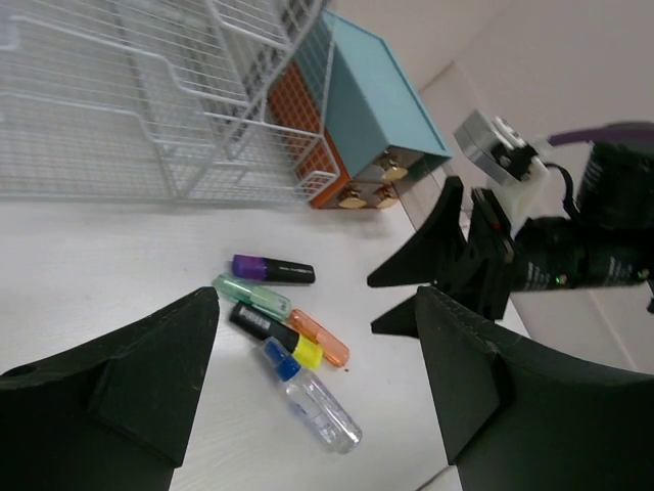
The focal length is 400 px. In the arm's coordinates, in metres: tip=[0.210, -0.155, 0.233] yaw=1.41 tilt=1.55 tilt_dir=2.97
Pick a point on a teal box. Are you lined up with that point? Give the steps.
Teal box: at (378, 120)
Where the gripper would land if lowered vertically: (131, 426)
Error right in the image ≈ 0.143 m
Error up in the image ≈ 0.336 m
Image right, in the arm's axes = (cos(yaw), sin(yaw)) = (cos(1.41), sin(1.41)) = (0.160, 0.987)
Image up, in the arm's axes = (-sin(yaw), cos(yaw)) = (-0.987, 0.160)
Move = error right × image right + error up × image up = 0.143 × (0.160, 0.987) + 0.336 × (-0.987, 0.160) = (-0.309, 0.195) m
Goal = tip + move = (0.210, -0.155) + (-0.309, 0.195) = (-0.099, 0.040) m
Length of the move = √((-0.309)² + 0.195²) = 0.365 m
Lined up (within 0.02 m)? 0.365 ≥ 0.02, so no
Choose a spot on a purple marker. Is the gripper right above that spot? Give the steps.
Purple marker: at (246, 266)
Where the gripper would land if lowered vertically: (131, 426)
Error right in the image ≈ 0.065 m
Error up in the image ≈ 0.164 m
Image right, in the arm's axes = (cos(yaw), sin(yaw)) = (cos(1.41), sin(1.41)) = (0.160, 0.987)
Image up, in the arm's axes = (-sin(yaw), cos(yaw)) = (-0.987, 0.160)
Move = error right × image right + error up × image up = 0.065 × (0.160, 0.987) + 0.164 × (-0.987, 0.160) = (-0.151, 0.090) m
Goal = tip + move = (0.210, -0.155) + (-0.151, 0.090) = (0.059, -0.065) m
Length of the move = √((-0.151)² + 0.090²) = 0.176 m
Lined up (within 0.02 m)? 0.176 ≥ 0.02, so no
